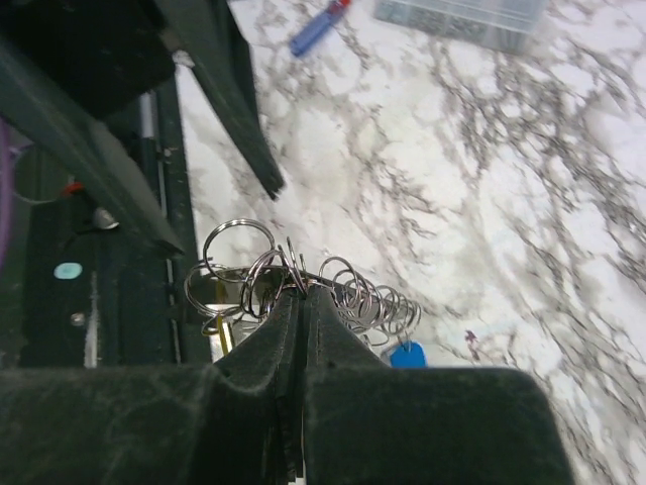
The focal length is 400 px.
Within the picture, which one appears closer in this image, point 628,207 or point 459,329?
point 459,329

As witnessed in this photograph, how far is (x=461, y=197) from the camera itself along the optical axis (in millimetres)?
387

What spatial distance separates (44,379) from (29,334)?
0.383 meters

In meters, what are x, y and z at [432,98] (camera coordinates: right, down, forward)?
(0.121, -0.168, 0.450)

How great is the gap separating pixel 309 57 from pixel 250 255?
276 mm

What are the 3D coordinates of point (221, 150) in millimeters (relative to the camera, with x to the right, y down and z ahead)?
(-112, -102, 423)

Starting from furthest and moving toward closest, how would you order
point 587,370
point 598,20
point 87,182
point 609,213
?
point 598,20
point 609,213
point 587,370
point 87,182

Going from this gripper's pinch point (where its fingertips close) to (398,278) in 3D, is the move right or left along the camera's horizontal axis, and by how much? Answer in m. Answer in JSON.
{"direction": "right", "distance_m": 0.069}

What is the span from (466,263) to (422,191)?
0.084 metres

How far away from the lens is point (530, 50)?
48.4cm

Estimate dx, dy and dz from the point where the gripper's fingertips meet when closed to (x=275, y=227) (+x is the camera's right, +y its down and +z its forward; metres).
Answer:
(-0.043, -0.036, 0.228)

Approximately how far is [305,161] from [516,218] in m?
0.215

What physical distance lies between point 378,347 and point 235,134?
241mm

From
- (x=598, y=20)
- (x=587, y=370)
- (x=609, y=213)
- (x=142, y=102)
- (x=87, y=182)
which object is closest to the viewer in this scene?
(x=87, y=182)

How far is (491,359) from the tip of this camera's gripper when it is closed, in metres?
0.228

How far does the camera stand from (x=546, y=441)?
1.14 inches

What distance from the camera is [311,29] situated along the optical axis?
0.487m

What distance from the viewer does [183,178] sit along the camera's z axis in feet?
1.345

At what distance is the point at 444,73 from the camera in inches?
18.40

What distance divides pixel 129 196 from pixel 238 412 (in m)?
0.103

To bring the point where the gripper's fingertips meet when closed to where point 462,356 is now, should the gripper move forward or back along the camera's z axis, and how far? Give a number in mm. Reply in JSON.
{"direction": "forward", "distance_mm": 168}

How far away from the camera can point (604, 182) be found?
391mm

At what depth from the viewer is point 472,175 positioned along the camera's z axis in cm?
39.9

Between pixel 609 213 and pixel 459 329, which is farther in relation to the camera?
pixel 609 213

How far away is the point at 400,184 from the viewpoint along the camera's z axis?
39.6cm

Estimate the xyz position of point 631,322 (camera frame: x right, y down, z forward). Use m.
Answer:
(0.255, 0.064, 0.326)

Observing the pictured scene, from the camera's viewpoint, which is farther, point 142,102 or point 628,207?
point 142,102
